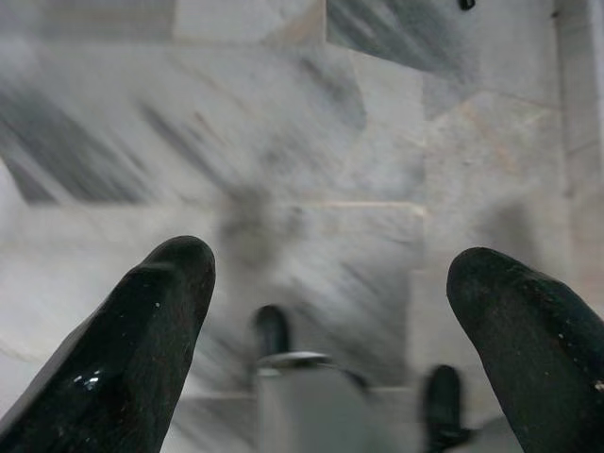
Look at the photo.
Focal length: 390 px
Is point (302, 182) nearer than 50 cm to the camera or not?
no
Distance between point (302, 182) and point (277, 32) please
29.9 cm
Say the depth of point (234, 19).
73.1 cm
